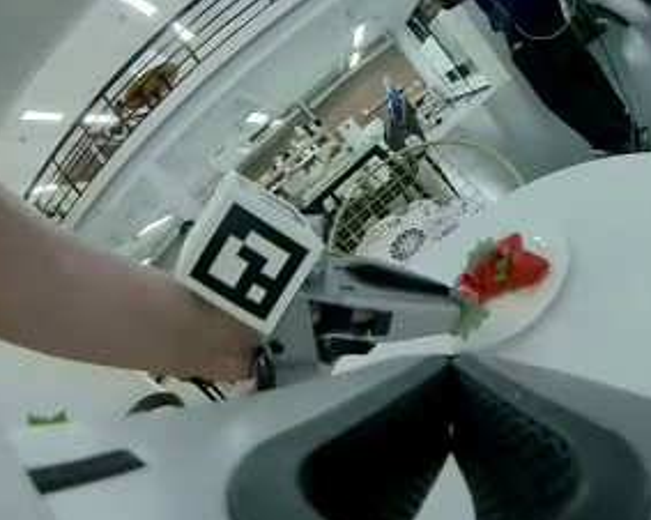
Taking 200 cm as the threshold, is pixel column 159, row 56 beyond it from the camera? Yes
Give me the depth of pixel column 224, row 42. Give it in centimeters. Depth: 422.1 cm.
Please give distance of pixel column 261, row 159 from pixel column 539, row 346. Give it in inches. About 197.4 in, straight-line.
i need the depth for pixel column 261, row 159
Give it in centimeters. Maybe 491.5 cm.
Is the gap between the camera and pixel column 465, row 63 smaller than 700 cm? Yes
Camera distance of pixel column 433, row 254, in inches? That's 19.0 in.
